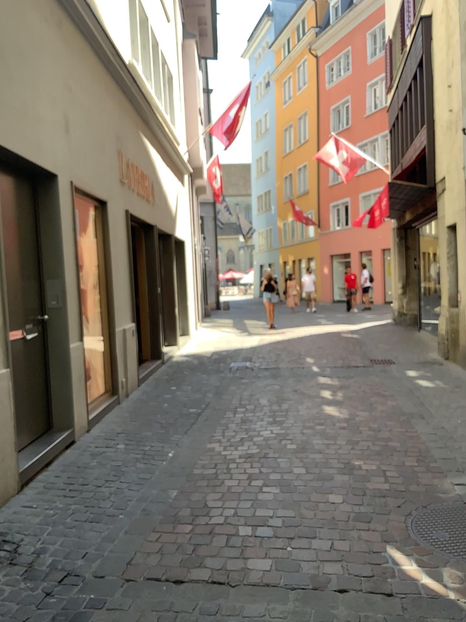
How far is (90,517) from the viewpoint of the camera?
3.15 metres

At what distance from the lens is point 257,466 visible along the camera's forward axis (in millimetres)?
3859

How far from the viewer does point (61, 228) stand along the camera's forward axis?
446cm

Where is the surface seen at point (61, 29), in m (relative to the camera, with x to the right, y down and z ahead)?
(-1.56, -2.52, 4.73)

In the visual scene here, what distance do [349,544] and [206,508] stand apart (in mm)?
908

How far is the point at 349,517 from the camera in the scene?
3006 millimetres

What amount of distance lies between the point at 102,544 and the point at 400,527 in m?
1.63

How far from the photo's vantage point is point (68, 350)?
460 cm

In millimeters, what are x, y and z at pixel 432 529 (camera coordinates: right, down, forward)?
(1082, 1204, 2871)

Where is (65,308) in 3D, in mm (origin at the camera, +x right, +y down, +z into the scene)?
(-1460, -5, 4555)

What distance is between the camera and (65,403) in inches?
181

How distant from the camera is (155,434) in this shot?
188 inches

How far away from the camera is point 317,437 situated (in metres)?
4.50

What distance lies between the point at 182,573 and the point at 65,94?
4.12 meters

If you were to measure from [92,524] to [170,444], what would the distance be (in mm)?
1461

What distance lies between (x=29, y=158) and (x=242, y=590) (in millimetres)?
3213

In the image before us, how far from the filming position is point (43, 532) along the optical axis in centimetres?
297
